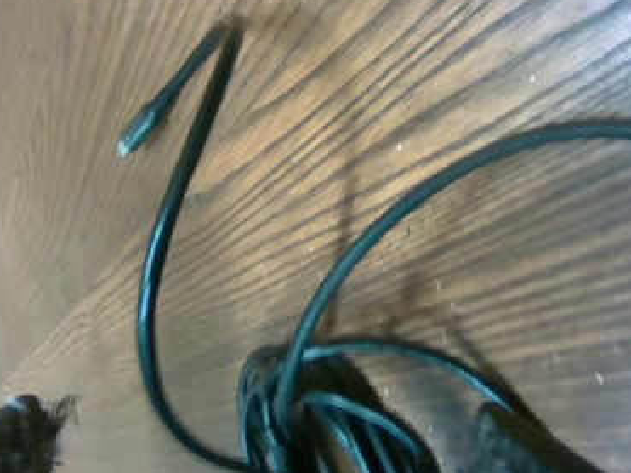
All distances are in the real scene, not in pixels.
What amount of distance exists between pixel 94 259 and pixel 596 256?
0.300m

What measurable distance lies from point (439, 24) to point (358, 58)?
0.028 meters

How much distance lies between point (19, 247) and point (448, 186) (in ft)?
1.430

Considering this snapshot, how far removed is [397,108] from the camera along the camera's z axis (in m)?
0.157

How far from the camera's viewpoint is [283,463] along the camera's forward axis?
0.210 metres

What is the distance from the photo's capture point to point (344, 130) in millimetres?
173

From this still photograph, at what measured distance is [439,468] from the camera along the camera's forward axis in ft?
0.598

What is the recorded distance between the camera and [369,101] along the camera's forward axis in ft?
0.534

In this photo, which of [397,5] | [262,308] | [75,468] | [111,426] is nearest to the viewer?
[397,5]

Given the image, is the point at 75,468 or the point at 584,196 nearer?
the point at 584,196

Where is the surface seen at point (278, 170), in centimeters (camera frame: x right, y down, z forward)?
(-1.4, -2.4, 19.9)

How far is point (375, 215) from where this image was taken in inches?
6.81

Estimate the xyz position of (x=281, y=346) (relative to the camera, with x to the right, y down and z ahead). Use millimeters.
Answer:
(-14, 45, 225)

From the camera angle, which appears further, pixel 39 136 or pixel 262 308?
pixel 39 136

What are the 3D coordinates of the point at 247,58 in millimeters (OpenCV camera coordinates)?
(-25, -64, 195)

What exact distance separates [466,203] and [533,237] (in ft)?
0.062

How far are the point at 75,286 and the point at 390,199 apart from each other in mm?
301

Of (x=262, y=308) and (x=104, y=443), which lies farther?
(x=104, y=443)

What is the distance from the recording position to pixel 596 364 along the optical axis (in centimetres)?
13.8

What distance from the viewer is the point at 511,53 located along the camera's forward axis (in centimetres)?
13.1

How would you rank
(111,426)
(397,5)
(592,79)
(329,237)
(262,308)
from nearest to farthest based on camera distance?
(592,79)
(397,5)
(329,237)
(262,308)
(111,426)

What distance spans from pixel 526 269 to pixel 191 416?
22.2 cm

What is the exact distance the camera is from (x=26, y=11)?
32.4 centimetres
